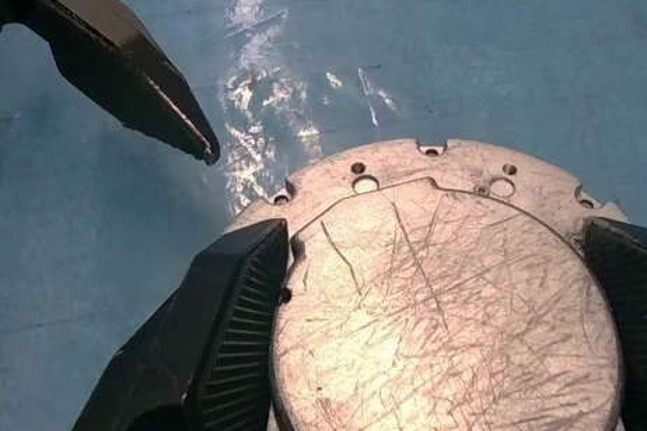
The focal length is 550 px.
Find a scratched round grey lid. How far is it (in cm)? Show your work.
Location: (447, 371)
Edges: (273, 344), (616, 344)
Apparent size = 616 - 273 = 343 px
True size ≈ 5.2 cm
Distance from the camera = focal length · true size / apparent size = 550 · 5.2 / 343 = 8.3 cm
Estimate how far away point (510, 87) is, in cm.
19.8
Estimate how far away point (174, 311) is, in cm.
7.2
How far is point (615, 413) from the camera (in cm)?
7.7
